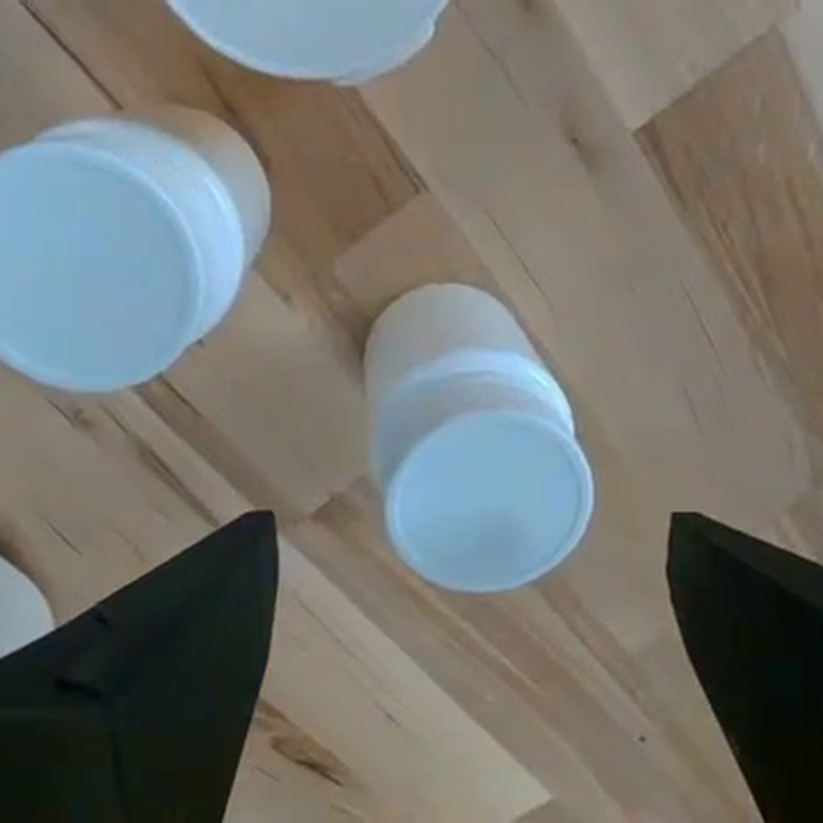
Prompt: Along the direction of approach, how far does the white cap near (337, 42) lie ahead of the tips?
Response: The along-axis distance from the fingertips to the white cap near (337, 42) works out to 1.8 cm.

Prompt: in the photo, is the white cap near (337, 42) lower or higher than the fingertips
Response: The white cap near (337, 42) is higher in the photo.

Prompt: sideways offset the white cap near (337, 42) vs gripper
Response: Relative to the jaws, the side-to-side position of the white cap near (337, 42) is 2.1 cm left.

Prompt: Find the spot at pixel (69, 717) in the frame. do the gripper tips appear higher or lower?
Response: In the frame, the gripper tips appear higher than the spot at pixel (69, 717).

